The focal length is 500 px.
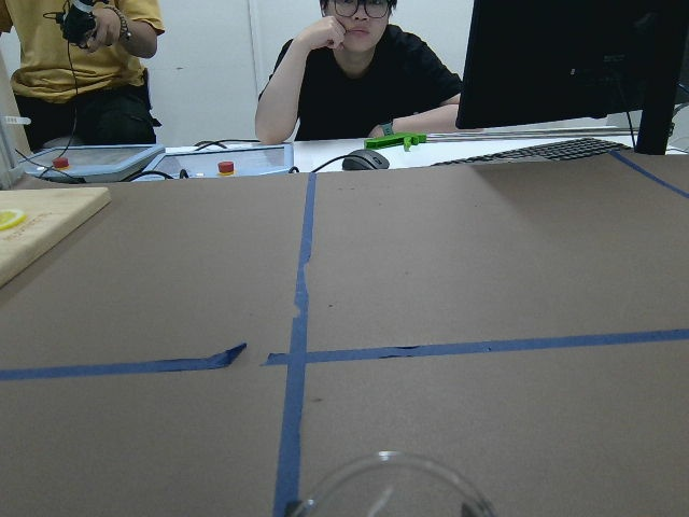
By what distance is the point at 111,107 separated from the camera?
4.764 ft

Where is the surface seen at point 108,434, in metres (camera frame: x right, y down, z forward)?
(-0.117, 0.088, 0.245)

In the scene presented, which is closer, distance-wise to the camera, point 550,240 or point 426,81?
point 550,240

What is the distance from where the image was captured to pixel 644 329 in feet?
1.02

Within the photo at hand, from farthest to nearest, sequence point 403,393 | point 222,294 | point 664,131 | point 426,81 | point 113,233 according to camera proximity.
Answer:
1. point 426,81
2. point 664,131
3. point 113,233
4. point 222,294
5. point 403,393

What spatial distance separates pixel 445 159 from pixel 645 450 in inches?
36.24

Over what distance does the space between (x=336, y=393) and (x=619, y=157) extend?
0.58m

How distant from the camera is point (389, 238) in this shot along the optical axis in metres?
0.45

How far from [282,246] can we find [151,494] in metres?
0.26

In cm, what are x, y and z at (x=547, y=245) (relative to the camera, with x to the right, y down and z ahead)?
(17.4, -1.0, 42.9)

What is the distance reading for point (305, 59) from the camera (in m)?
1.21

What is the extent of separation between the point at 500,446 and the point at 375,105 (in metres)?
1.21

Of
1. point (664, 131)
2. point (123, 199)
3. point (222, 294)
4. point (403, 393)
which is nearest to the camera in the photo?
point (403, 393)

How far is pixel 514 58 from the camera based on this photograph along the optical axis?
2.218 feet

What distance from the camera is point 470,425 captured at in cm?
24.2

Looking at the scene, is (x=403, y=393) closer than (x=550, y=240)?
Yes

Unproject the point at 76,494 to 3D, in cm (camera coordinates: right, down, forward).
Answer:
(-11.5, 10.2, 21.2)

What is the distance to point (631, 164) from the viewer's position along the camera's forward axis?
63.7 cm

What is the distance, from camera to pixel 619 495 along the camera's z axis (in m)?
0.20

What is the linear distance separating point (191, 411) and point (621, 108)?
31.98 inches

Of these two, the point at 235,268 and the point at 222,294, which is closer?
the point at 222,294

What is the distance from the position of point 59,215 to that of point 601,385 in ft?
1.59

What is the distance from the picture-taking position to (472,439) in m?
0.23
